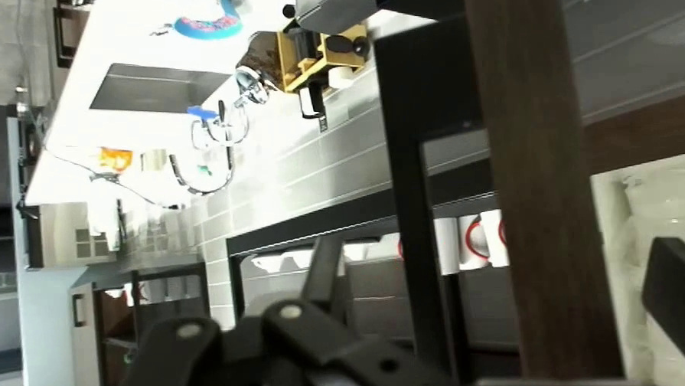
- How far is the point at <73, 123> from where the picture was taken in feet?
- 8.0 ft
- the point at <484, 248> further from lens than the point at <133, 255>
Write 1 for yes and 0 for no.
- 0
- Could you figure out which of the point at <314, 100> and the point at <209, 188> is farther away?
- the point at <209, 188>
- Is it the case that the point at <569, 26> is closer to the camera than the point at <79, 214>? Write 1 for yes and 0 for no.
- 1
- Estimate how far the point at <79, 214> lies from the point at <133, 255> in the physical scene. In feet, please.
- 1.9 ft
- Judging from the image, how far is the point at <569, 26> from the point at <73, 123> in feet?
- 6.9 ft
